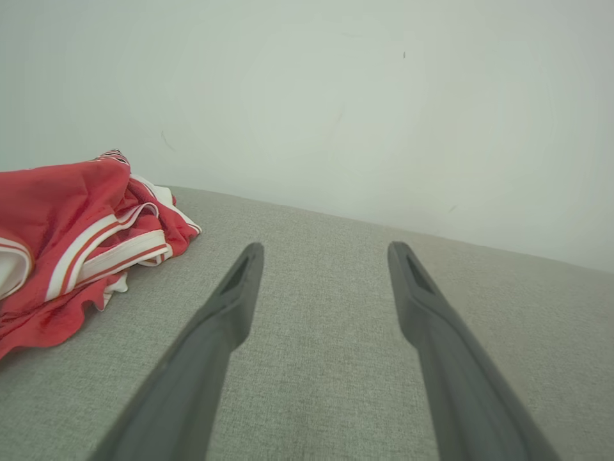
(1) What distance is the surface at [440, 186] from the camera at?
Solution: 0.586 m
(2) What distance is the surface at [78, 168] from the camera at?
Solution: 0.247 m
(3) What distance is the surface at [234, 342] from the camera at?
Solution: 0.083 m
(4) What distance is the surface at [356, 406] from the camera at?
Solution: 0.202 m
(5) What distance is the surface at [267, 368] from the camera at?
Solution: 0.218 m
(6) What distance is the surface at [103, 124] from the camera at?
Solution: 0.584 m
